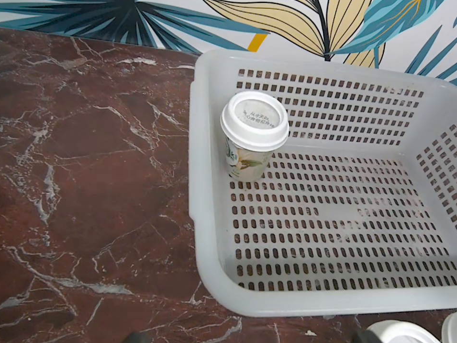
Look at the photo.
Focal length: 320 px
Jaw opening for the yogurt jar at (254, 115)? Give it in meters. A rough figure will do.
0.06m
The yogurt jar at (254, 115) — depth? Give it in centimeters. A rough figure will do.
35cm
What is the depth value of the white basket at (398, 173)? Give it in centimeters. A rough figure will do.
44cm
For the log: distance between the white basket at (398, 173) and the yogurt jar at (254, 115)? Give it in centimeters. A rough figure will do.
23cm
